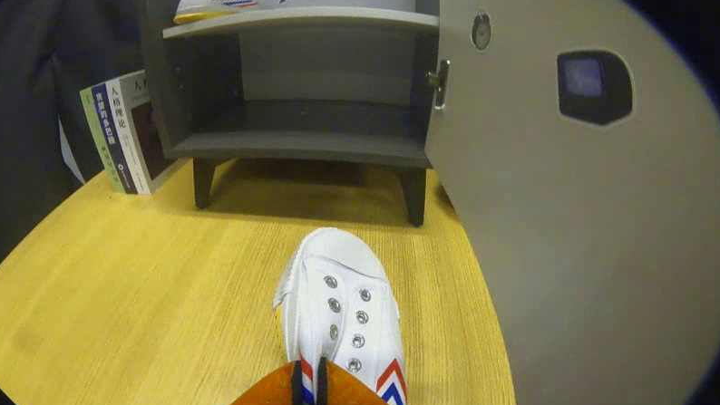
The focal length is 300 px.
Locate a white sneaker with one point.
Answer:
(345, 309)

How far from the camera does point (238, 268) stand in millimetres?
305

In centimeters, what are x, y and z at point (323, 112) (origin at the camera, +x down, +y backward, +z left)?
(-17.8, -48.6, 5.7)

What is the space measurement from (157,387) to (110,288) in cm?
17.0

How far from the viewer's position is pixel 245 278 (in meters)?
0.292

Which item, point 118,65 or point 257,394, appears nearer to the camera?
point 257,394

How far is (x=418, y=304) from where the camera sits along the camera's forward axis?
0.934 ft

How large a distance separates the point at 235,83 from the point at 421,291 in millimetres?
523

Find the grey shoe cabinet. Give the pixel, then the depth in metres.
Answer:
(299, 137), 0.368 metres

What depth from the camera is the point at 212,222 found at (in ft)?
1.214

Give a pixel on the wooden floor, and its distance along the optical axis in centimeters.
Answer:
[136,309], 23.7 centimeters

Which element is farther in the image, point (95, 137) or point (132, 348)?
point (95, 137)

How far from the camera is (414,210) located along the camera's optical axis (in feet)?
1.296

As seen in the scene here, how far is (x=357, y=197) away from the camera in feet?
1.467

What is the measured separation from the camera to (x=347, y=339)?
148mm

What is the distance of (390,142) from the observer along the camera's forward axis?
371mm

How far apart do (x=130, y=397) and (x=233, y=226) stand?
0.902ft

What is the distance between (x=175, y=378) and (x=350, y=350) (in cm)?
18.5

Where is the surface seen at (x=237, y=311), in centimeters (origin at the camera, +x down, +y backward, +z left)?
(12.1, -25.6, 12.0)

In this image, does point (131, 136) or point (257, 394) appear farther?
point (131, 136)
